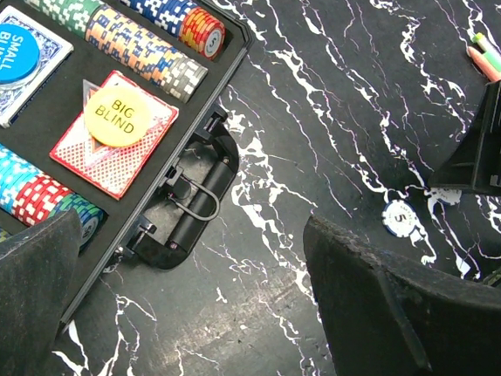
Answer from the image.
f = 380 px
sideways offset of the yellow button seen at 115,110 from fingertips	5.9 centimetres to the left
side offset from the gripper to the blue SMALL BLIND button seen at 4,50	14.6 centimetres to the left
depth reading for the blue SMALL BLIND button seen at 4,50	29.2 centimetres
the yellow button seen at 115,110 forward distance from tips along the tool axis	14.4 centimetres
